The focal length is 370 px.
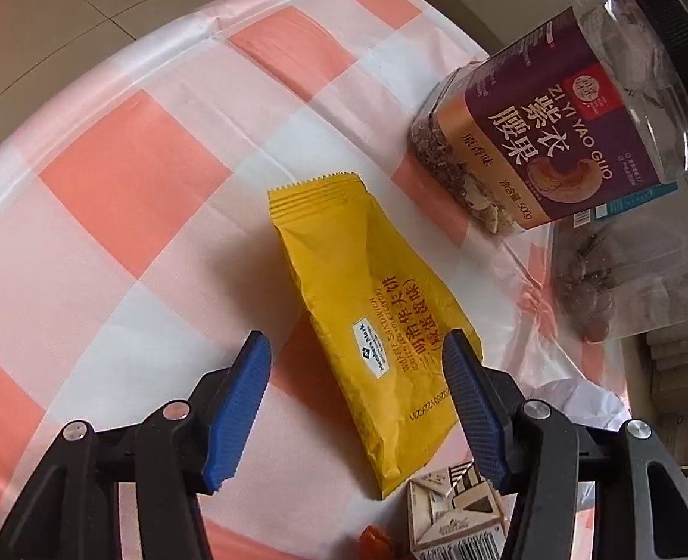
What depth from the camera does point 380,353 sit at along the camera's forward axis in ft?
0.44

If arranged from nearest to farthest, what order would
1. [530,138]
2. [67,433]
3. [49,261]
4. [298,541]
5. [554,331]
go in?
[67,433] → [49,261] → [298,541] → [530,138] → [554,331]

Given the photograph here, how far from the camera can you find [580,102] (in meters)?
0.12

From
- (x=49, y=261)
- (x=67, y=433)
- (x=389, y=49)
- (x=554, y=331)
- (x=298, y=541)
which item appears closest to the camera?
(x=67, y=433)

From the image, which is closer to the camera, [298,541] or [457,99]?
[298,541]

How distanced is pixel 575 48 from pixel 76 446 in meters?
0.21

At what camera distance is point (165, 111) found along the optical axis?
12.7cm

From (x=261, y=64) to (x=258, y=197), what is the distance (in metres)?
0.07

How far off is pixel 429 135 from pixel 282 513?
192mm

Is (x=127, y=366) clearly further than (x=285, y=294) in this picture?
No

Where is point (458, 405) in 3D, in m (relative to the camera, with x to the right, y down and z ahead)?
(0.033, 0.038, 0.100)

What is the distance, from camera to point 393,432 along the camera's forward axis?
132mm

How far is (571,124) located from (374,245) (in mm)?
106

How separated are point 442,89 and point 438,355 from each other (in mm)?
158

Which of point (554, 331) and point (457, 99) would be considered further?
point (554, 331)

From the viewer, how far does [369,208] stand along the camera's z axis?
13.9cm

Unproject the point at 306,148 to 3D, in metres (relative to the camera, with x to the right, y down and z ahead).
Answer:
(-0.017, -0.059, 0.159)

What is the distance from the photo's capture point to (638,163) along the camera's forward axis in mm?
124

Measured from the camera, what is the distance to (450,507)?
0.12 metres

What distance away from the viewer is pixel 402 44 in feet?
0.71

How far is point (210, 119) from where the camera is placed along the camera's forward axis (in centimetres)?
13.8

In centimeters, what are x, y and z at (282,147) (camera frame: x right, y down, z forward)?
(-2.8, -5.8, 15.3)

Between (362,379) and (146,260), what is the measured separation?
0.09 meters
